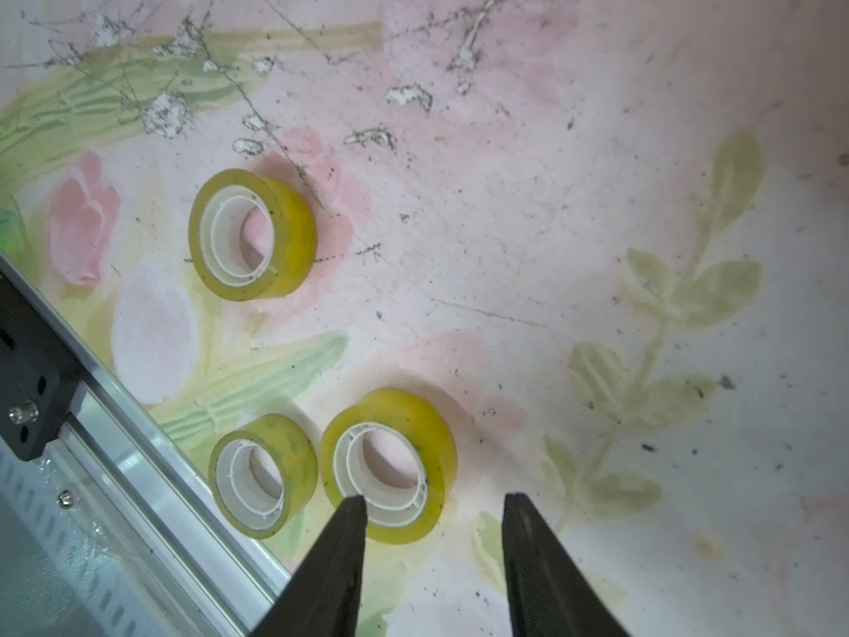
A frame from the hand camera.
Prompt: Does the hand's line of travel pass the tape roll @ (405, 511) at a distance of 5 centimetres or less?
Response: yep

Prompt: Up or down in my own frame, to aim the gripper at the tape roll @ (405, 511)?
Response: down

